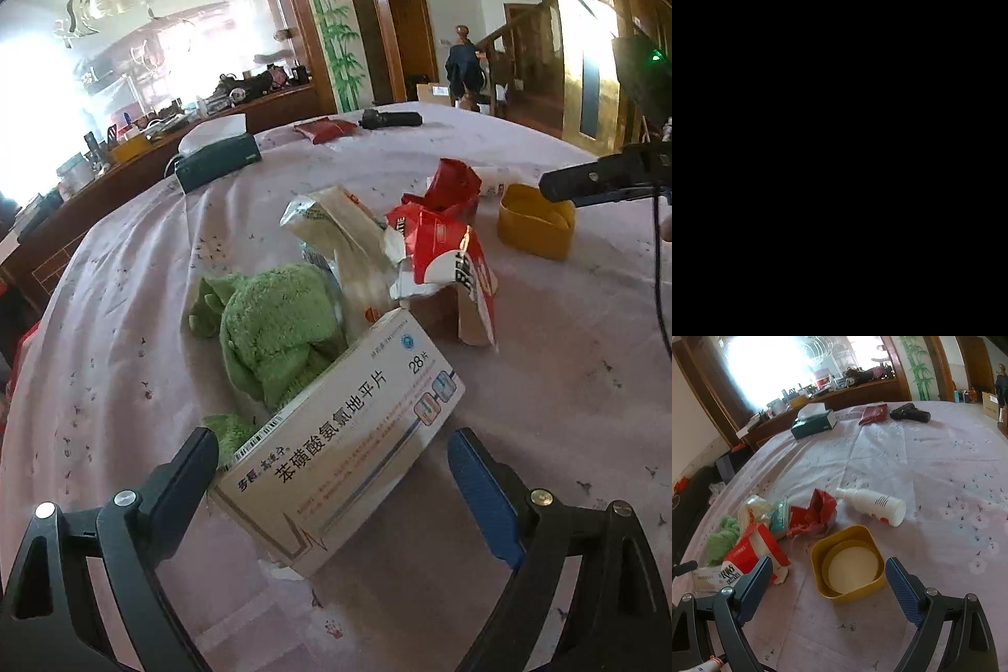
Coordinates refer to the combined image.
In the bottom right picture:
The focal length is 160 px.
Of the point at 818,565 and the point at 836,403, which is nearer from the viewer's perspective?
the point at 818,565

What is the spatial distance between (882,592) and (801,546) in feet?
0.379

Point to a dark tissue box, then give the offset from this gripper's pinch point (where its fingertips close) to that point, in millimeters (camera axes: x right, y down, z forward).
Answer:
(812, 422), offset (-77, -311, 336)

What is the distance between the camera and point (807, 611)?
0.430ft

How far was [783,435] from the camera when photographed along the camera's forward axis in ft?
2.211

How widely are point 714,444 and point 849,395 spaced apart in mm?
1364

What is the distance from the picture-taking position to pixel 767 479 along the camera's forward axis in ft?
1.189

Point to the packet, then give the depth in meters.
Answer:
(748,556), 0.152 meters

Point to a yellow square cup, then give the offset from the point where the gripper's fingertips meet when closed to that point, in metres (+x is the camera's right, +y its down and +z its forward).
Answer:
[848, 563], offset (0.017, 0.015, 0.025)

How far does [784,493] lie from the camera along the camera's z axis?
0.993ft

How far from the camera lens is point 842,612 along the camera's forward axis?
4.80 inches

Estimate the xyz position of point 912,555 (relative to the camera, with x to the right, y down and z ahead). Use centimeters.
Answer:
(7.2, 4.9, 13.7)

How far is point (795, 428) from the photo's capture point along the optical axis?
488mm

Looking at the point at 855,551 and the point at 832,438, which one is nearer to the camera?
the point at 855,551

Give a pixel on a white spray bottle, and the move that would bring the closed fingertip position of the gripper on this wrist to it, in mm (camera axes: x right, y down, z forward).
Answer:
[873, 504], offset (44, -44, 42)

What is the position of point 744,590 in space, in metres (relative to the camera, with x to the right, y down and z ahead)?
(-0.050, 0.046, 0.064)

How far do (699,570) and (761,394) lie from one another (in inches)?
52.88

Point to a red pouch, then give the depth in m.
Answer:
(873, 411), 0.439 m

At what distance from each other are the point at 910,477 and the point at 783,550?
20.5 cm

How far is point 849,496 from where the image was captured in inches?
7.65

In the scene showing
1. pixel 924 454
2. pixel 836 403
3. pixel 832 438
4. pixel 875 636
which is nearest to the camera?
pixel 875 636

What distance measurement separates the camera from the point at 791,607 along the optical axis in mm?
139
